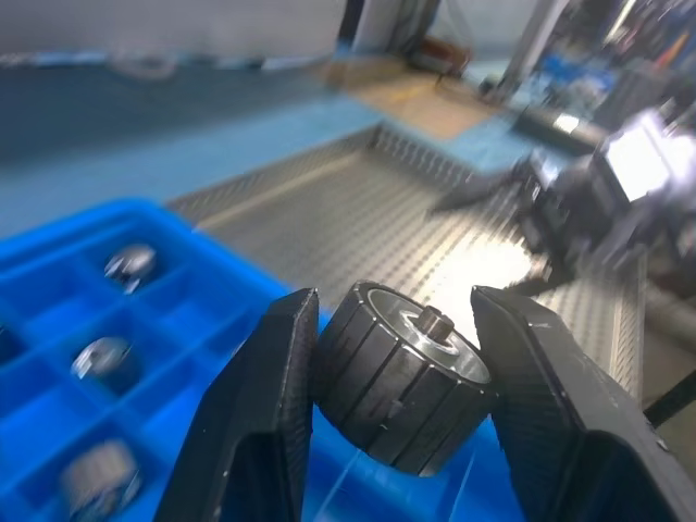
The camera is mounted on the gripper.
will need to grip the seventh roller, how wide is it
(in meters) About 0.036 m
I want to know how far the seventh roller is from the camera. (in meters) About 0.078 m
